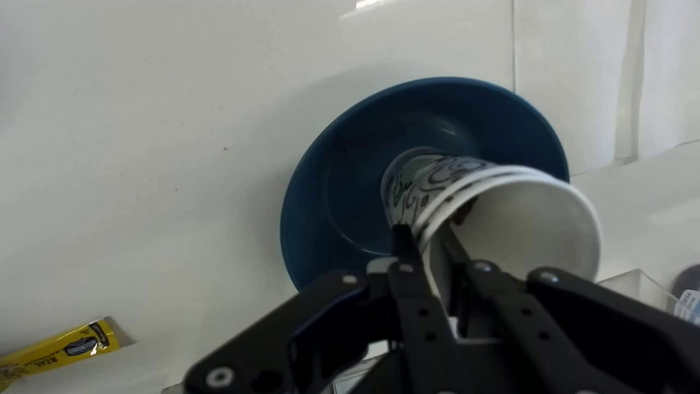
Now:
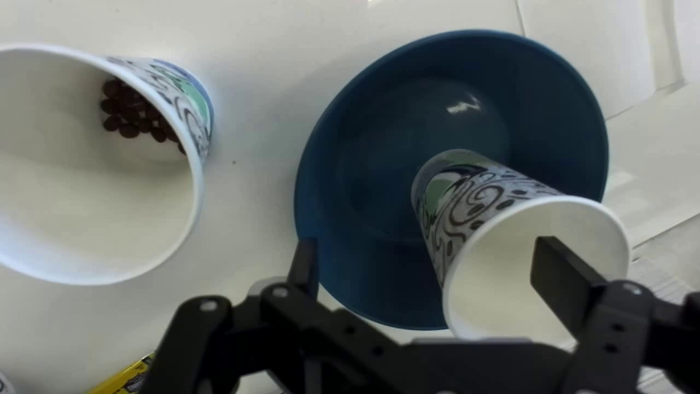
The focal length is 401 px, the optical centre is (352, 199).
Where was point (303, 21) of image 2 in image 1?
[319, 32]
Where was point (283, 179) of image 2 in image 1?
[269, 175]
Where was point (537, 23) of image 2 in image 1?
[527, 80]
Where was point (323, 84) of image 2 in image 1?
[326, 94]
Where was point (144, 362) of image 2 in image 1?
[91, 327]
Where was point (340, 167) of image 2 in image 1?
[325, 173]
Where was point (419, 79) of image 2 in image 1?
[414, 108]
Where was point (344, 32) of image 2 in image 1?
[355, 51]
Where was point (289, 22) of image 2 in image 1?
[306, 30]
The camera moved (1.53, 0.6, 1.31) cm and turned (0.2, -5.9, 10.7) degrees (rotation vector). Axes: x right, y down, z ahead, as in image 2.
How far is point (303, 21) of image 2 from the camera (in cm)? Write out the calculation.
Match in image 1: (319, 32)
Lens distortion: small
Without the rotation = (319, 32) rotated by (-0.2, 5.9, -10.7) degrees = (330, 40)
Disparity in x = 330 - 303 = 27 px
Pixels from centre = 330 - 352 = -22 px
Depth = (focal length · move right - pixels from centre · move ahead) / disparity = (401 · 1.53 - (-22) · 1.31) / 27 = (613.53 - (-28.82)) / 27 = 642.35 / 27 = 23.8 cm
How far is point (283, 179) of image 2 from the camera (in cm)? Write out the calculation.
Match in image 1: (269, 175)
Lens distortion: small
Without the rotation = (269, 175) rotated by (-0.2, 5.9, -10.7) degrees = (308, 189)
Disparity in x = 308 - 283 = 25 px
Pixels from centre = 308 - 352 = -44 px
Depth = (focal length · move right - pixels from centre · move ahead) / disparity = (401 · 1.53 - (-44) · 1.31) / 25 = (613.53 - (-57.64)) / 25 = 671.17 / 25 = 26.8 cm
